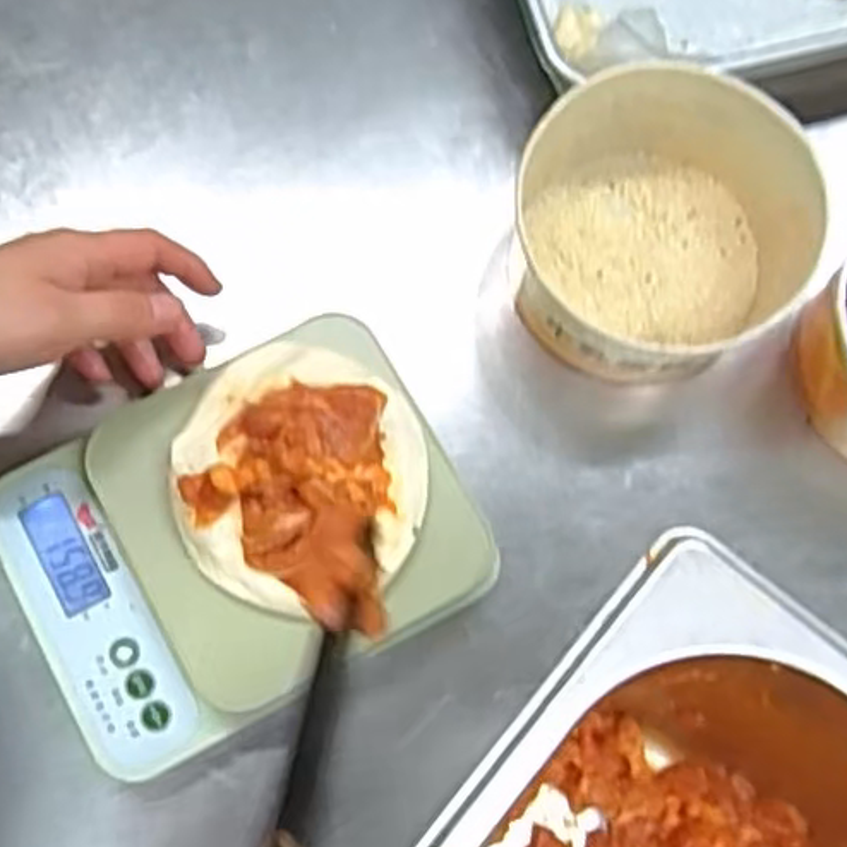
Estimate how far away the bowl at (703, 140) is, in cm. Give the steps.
Endpoints: (670, 61), (670, 381)
True span ≈ 14.6 cm
Span in pixels = 381 − 61 = 320 px
Focal length ≈ 1080 px
Depth = focal length × true span ÷ span in pixels = 1080 × 14.6 ÷ 320 = 49.3 cm
